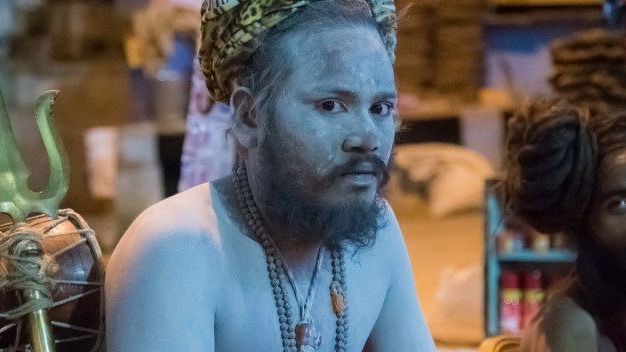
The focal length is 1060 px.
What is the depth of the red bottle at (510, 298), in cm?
530.9
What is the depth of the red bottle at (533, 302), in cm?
527.0
